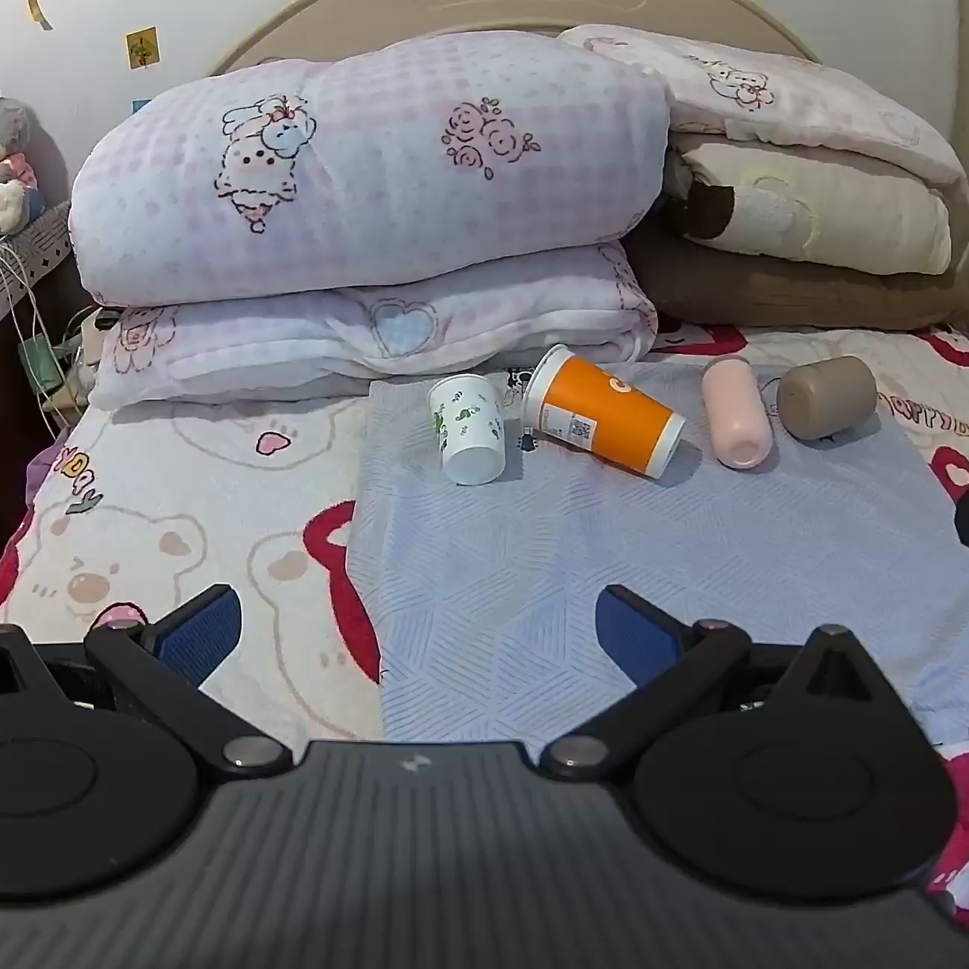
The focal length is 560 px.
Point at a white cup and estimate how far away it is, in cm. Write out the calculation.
Location: (466, 431)
Opposite edges: (459, 375), (481, 484)
Apparent size = √((481 − 459)² + (484 − 375)²) = 111 px
Physical size ≈ 10.0 cm
Depth = focal length × physical size / apparent size = 560 × 10.0 / 111 = 50.5 cm
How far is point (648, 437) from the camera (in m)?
0.434
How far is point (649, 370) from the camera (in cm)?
55.3
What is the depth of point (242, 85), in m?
0.499
